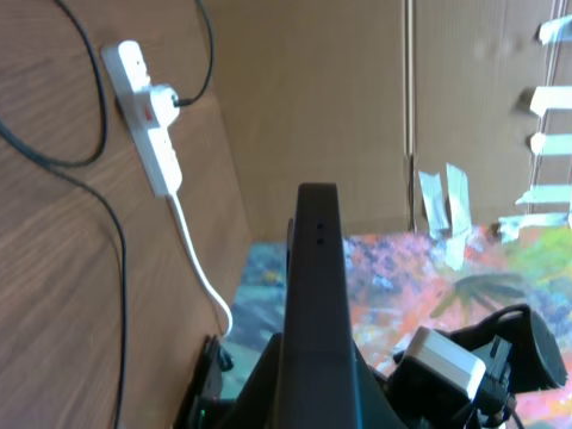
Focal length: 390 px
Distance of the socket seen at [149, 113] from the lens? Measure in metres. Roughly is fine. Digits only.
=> 0.50
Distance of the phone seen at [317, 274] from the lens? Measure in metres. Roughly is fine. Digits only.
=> 0.09
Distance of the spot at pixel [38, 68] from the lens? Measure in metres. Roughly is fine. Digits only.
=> 0.39
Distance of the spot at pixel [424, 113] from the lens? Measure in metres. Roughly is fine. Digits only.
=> 0.88
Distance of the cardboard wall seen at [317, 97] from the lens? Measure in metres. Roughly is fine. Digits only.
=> 0.89
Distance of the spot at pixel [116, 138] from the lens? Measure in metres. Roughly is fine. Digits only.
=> 0.50
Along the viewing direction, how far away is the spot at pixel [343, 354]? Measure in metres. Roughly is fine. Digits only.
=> 0.07
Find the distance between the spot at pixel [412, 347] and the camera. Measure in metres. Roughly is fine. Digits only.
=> 0.22
